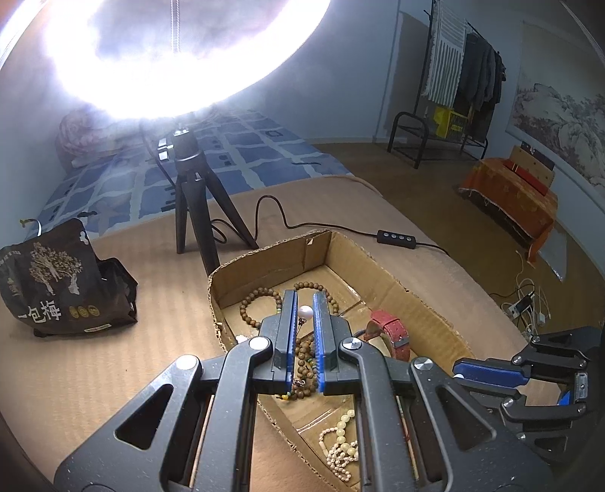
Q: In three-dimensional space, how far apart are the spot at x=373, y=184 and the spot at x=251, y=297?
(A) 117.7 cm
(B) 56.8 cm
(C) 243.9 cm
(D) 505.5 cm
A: A
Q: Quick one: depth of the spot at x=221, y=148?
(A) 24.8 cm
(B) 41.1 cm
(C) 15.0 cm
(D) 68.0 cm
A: D
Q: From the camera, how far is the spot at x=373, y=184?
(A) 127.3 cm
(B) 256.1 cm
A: A
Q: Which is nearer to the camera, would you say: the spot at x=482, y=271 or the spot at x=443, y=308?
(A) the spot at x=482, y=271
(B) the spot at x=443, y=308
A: B
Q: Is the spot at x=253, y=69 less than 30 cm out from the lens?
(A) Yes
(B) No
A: A
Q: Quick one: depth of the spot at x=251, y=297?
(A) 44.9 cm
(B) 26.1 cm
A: B
